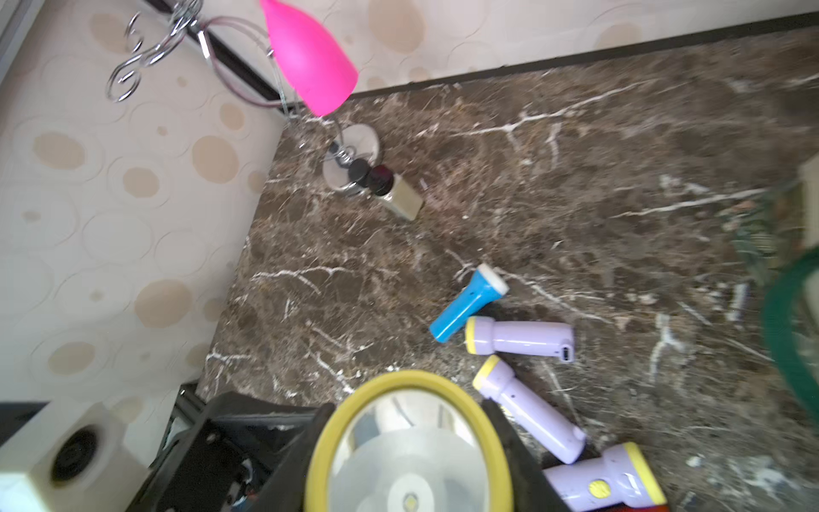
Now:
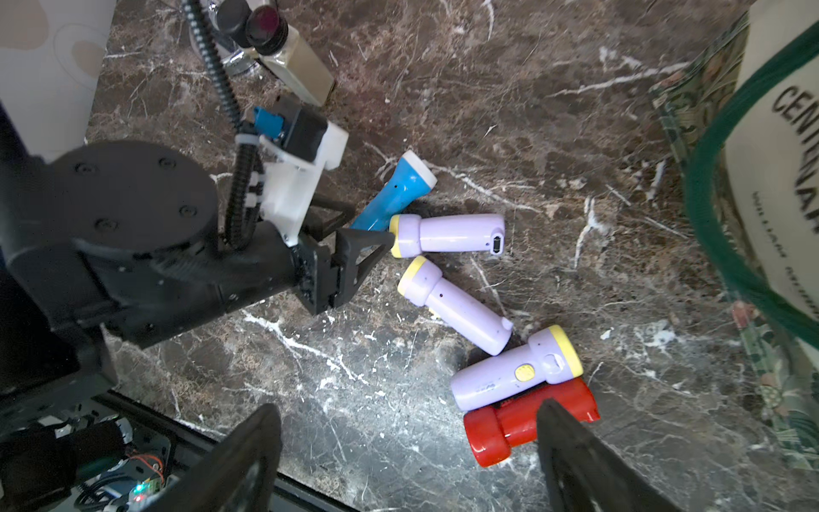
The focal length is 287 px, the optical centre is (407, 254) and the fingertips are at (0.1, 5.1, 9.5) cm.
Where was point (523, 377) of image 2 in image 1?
[598, 493]
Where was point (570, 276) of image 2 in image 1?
[647, 391]
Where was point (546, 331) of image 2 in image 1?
[621, 448]
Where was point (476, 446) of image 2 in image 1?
out of view
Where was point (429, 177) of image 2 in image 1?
[501, 287]
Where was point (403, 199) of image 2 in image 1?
[479, 303]
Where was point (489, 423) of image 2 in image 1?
out of view
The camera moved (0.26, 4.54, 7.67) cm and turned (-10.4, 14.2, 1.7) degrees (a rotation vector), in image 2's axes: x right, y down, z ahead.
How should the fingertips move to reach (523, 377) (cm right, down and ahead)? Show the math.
In image 1: (598, 493)
Lens distortion: small
With the camera's turn undone = (598, 493) rotated by (10.4, -14.2, -1.7) degrees = (499, 392)
Parallax in x = 499 − 523 = -24 px
Pixels from centre = 499 − 407 = 92 px
Depth = (focal length × move right − pixels from centre × move ahead) ÷ parallax = (287 × 0.26 − 92 × 7.67) ÷ (-24) = (74.62 − 705.64) ÷ (-24) = -631.02 ÷ (-24) = 26.3 cm
Right of the camera ≈ 10.6 cm
Down from the camera ≈ 10.5 cm
Offset = (right, down, depth) − fingertips = (10.6, 10.5, 26.3) − (0.1, 5.1, 9.5) = (10.5, 5.4, 16.8) cm
Between the fingers? no
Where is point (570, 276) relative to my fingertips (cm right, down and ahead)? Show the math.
In image 1: (647, 391)
Lens distortion: small, but non-square pixels can throw off triangulation
Depth ≈ 29.8 cm
Right of the camera = (x − centre x) × depth ÷ focal length = (570 − 407) × 29.8 ÷ 287 = 16.9 cm
Down from the camera = (y − centre y) × depth ÷ focal length = (276 − 254) × 29.8 ÷ 287 = 2.3 cm
Offset = (right, down, depth) − fingertips = (16.9, 2.3, 29.8) − (0.1, 5.1, 9.5) = (16.8, -2.8, 20.3) cm
Between the fingers? no
